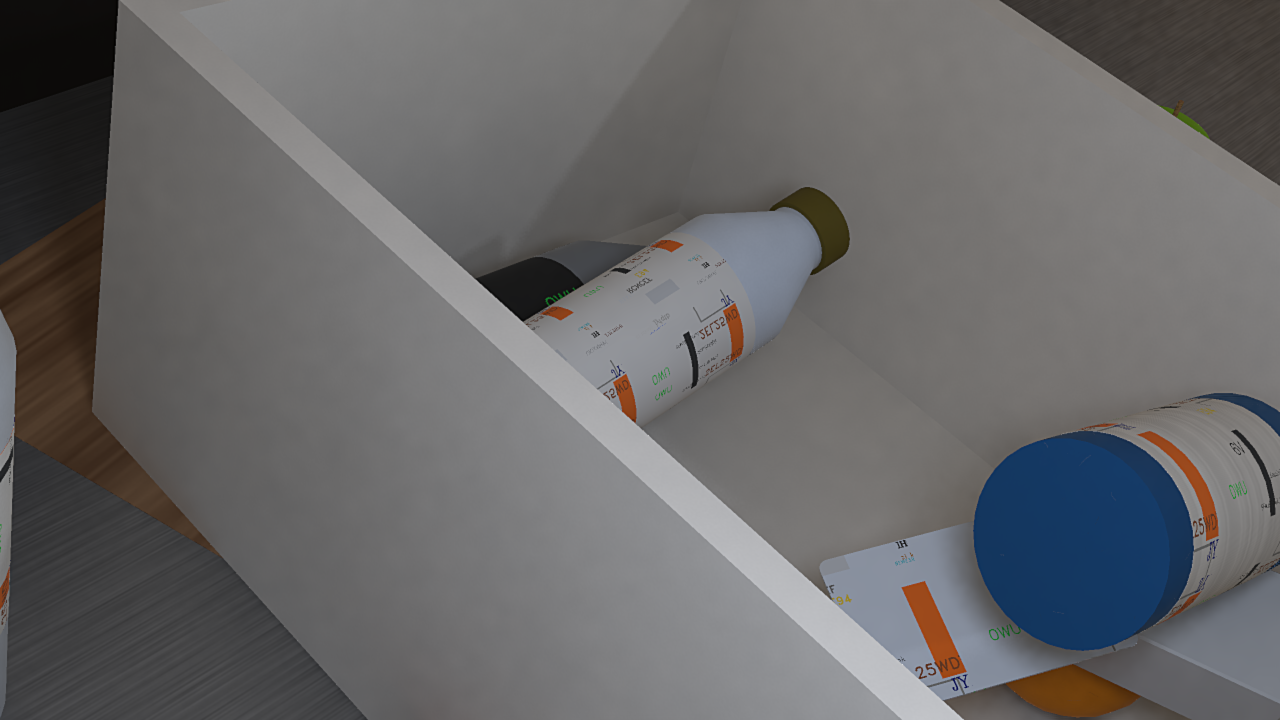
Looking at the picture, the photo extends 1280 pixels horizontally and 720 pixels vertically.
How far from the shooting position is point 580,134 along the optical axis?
30.03 inches

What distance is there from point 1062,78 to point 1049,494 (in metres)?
0.226

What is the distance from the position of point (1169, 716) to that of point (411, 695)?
0.281m

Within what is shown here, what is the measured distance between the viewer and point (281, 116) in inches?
21.52

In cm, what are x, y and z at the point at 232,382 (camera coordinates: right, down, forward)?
(-12.8, 0.7, 59.8)

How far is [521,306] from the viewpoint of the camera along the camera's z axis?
2.231ft

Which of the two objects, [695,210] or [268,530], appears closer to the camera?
[268,530]

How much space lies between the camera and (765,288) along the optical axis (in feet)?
2.177

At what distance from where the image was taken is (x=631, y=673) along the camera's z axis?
1.621 ft

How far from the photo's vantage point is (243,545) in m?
0.628

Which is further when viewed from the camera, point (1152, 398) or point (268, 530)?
point (1152, 398)

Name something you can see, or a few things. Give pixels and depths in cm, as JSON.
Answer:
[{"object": "bottle", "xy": [693, 302], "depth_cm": 64.8}]

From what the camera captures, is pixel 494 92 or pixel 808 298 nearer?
pixel 494 92

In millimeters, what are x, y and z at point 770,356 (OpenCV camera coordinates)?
(54, -1, 789)

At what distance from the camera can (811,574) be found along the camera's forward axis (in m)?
0.697

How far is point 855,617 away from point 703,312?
0.411ft

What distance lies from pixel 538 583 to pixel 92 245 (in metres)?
0.320

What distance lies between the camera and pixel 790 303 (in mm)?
678
